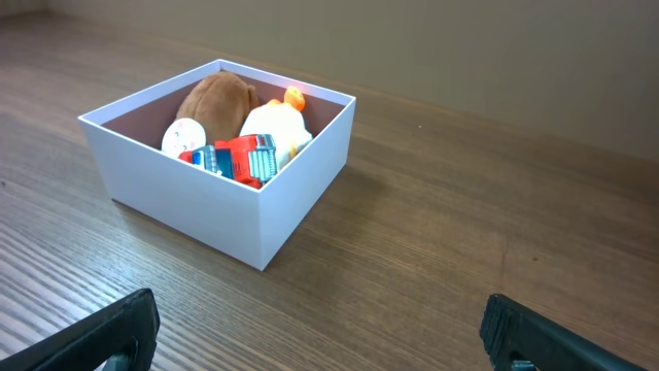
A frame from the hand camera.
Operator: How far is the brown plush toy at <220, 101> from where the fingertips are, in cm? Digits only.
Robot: 30.2
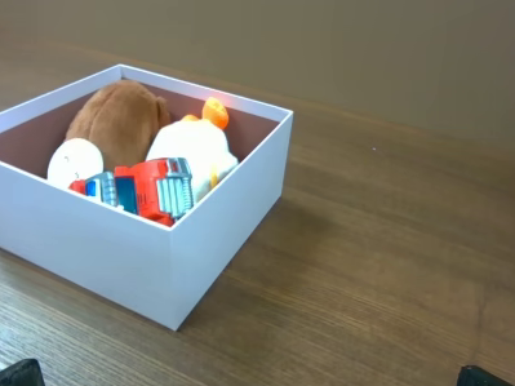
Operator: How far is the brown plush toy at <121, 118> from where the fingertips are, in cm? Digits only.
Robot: 30.4
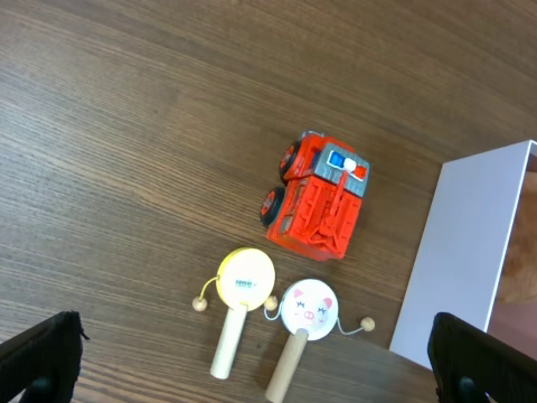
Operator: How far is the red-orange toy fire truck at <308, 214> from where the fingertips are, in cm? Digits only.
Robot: 15.6
